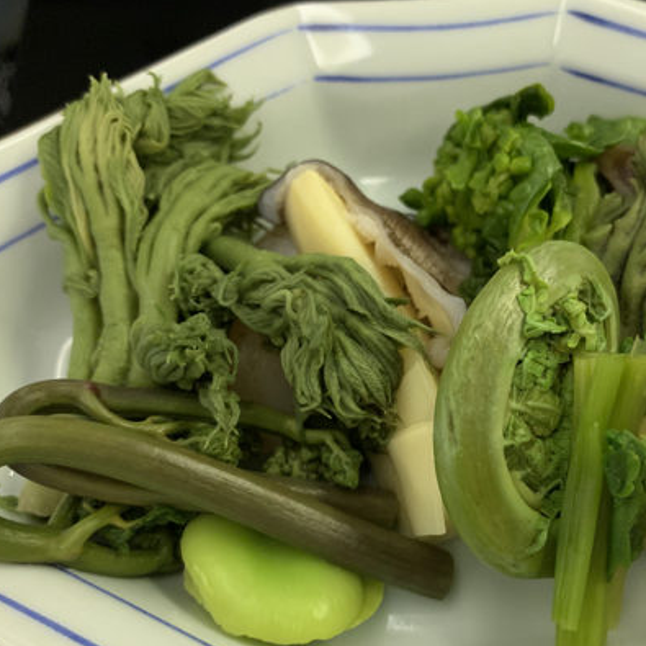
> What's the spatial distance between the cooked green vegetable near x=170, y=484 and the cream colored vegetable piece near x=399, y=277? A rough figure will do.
The Euclidean distance from the cooked green vegetable near x=170, y=484 to the cream colored vegetable piece near x=399, y=277 measures 0.05 m.
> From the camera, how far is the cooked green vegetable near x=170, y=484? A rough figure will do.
The cooked green vegetable near x=170, y=484 has a depth from the camera of 0.14 m.
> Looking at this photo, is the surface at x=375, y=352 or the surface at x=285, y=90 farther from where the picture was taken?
Between the surface at x=375, y=352 and the surface at x=285, y=90, the more distant from the lens is the surface at x=285, y=90.
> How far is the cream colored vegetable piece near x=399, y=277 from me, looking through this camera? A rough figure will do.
From the viewpoint of this photo, the cream colored vegetable piece near x=399, y=277 is 0.17 m away.
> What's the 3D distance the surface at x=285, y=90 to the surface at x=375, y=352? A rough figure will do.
The real-world distance between the surface at x=285, y=90 and the surface at x=375, y=352 is approximately 0.06 m.
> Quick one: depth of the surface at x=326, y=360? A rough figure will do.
The camera depth at the surface at x=326, y=360 is 0.15 m.
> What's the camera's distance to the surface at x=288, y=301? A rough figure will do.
The range from the camera to the surface at x=288, y=301 is 0.15 m.
